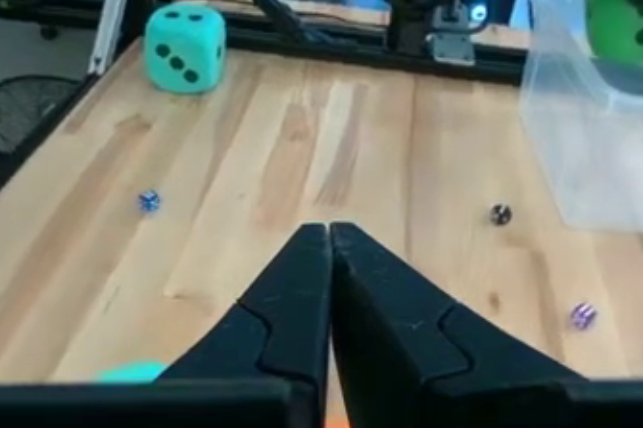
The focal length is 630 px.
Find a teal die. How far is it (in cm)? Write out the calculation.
Location: (183, 43)
Edges: (185, 4), (185, 93)
Size in the image = 93 − 4 = 89 px
Physical size ≈ 10.2 cm
Distance from the camera = focal length × physical size ÷ size in the image = 630 × 10.2 ÷ 89 = 72.2 cm
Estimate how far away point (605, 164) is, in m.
0.530
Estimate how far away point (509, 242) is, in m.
0.553
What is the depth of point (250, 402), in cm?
3.3
